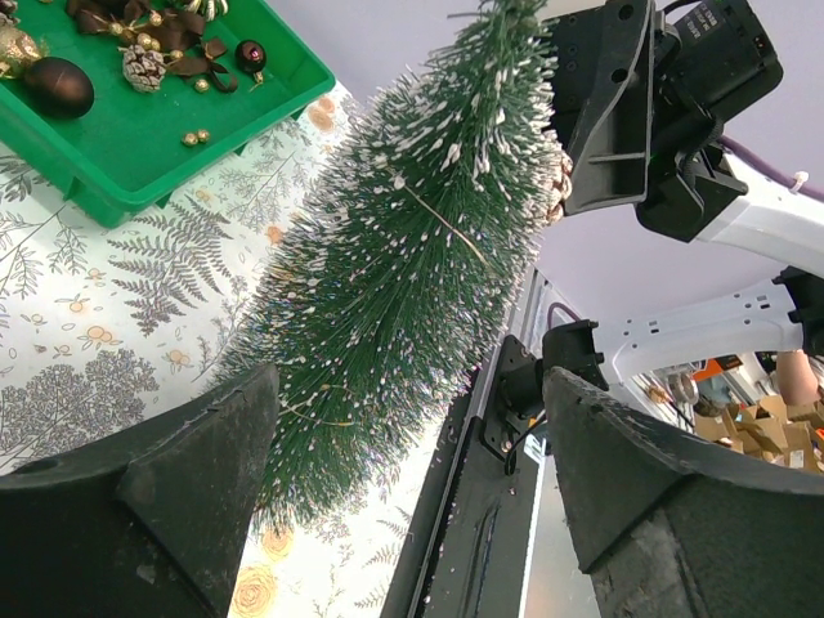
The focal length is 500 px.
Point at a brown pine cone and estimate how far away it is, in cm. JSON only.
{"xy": [144, 70], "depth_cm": 48.3}
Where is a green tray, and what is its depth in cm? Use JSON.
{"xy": [119, 160], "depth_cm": 45.2}
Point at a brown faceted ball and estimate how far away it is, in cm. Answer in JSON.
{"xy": [61, 89], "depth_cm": 40.7}
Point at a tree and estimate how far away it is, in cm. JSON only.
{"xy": [388, 292], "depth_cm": 15.4}
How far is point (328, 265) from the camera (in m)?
0.159
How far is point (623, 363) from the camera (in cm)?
56.4
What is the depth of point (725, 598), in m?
0.066
